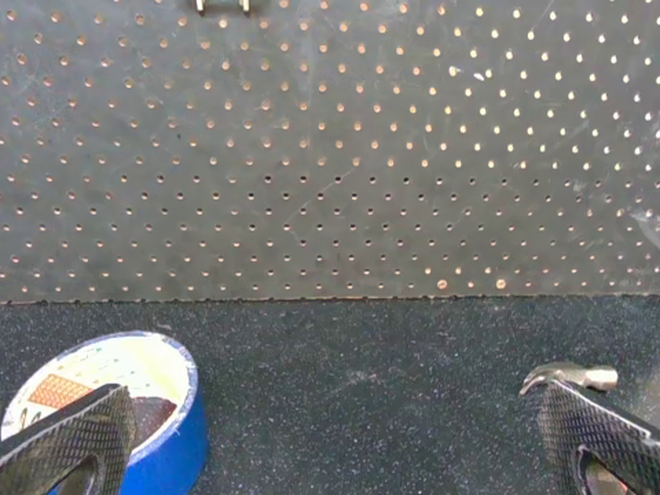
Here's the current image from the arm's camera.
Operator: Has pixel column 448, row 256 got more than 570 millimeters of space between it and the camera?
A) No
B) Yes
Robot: A) No
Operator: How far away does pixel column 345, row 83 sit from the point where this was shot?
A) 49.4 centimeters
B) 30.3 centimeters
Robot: B) 30.3 centimeters
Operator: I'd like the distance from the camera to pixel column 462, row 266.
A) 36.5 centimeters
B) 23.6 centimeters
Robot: A) 36.5 centimeters
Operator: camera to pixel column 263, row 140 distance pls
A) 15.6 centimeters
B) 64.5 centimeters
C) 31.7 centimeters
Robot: C) 31.7 centimeters
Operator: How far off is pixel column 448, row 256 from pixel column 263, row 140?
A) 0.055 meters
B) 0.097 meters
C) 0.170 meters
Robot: C) 0.170 meters
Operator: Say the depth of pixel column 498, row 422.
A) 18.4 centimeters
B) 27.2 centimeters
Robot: B) 27.2 centimeters
